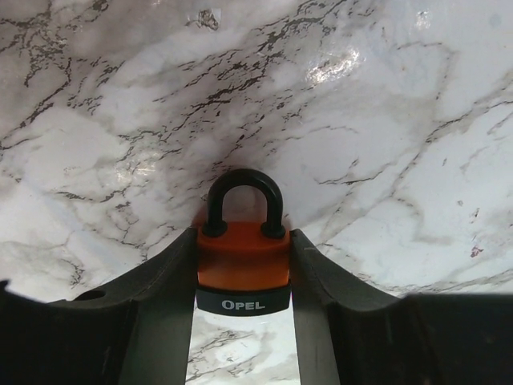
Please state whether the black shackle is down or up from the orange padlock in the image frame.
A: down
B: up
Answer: B: up
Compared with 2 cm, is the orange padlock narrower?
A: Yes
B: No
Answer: B: No
